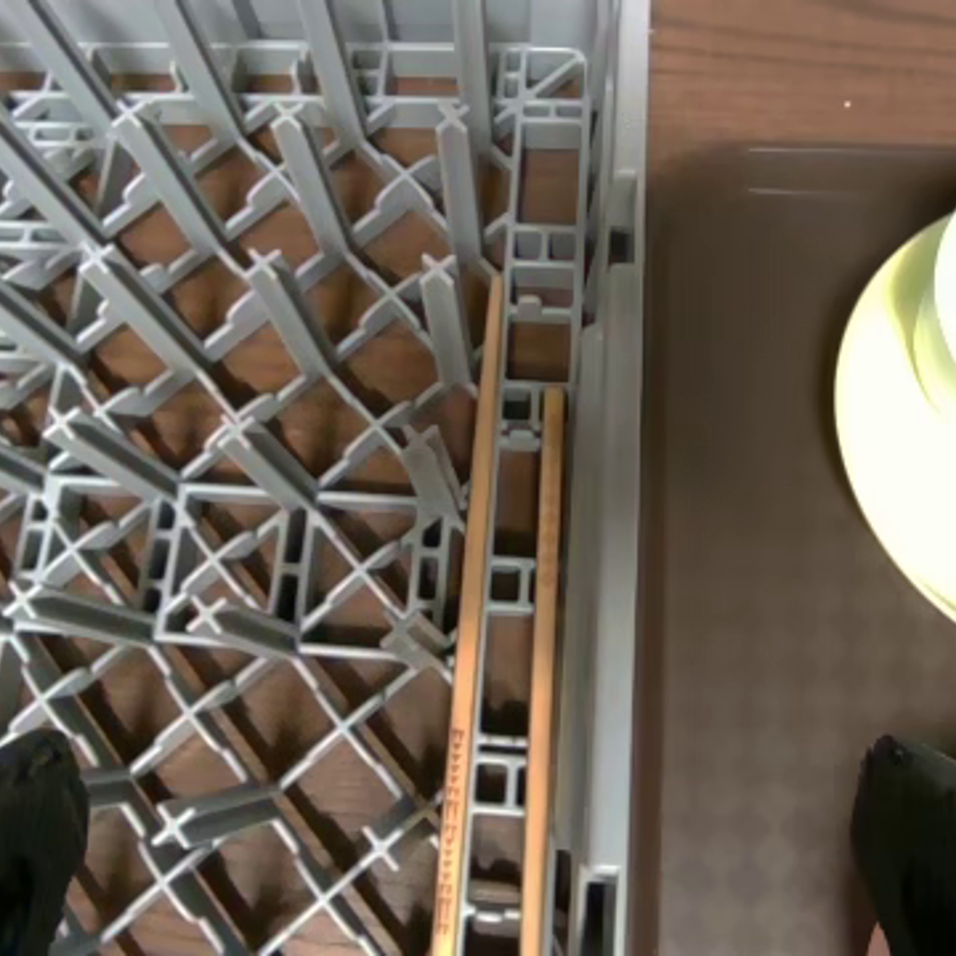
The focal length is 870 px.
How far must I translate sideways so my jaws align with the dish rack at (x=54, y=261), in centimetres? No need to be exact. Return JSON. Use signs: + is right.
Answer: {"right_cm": -17}
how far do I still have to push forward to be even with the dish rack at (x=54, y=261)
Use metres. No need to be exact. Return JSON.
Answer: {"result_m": 0.29}
